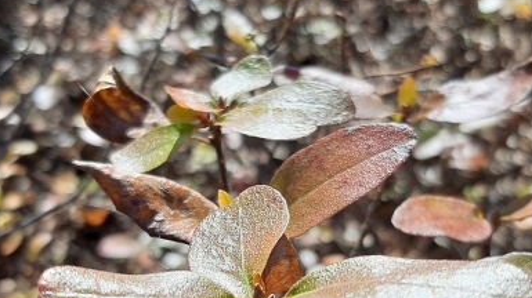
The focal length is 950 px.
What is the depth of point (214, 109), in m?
0.20
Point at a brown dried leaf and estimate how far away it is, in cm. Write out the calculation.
Location: (340, 171)
Edges: (289, 203), (409, 127)
Size in pixels = √((409 − 289)² + (203 − 127)²) = 142 px
Actual size ≈ 2.6 cm
Distance from the camera = focal length × actual size ÷ size in pixels = 950 × 2.6 ÷ 142 = 17.4 cm
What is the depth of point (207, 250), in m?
0.16
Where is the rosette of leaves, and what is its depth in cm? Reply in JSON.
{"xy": [277, 282], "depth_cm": 16.4}
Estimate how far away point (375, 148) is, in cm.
17.1
